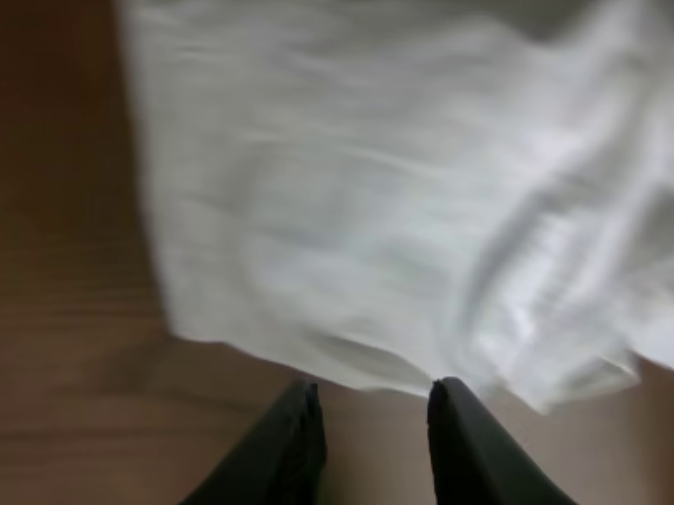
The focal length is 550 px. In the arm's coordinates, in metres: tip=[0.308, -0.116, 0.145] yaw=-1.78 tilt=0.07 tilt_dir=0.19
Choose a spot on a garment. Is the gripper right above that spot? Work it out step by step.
Garment: pixel (467, 110)
Going straight down, the gripper lands at: (381, 204)
Gap right in the image ≈ 0.025 m
Gap up in the image ≈ 0.033 m
Image right, in the arm's axes = (cos(yaw), sin(yaw)) = (cos(-1.78), sin(-1.78)) = (-0.208, -0.978)
Image up, in the arm's axes = (-sin(yaw), cos(yaw)) = (0.978, -0.208)
Move = gap right × image right + gap up × image up = 0.025 × (-0.208, -0.978) + 0.033 × (0.978, -0.208) = (0.027, -0.031) m
Goal = tip + move = (0.308, -0.116) + (0.027, -0.031) = (0.335, -0.147) m
Length of the move = √(0.027² + (-0.031)²) = 0.041 m
Lined up (within 0.02 m)? 0.041 ≥ 0.02, so no
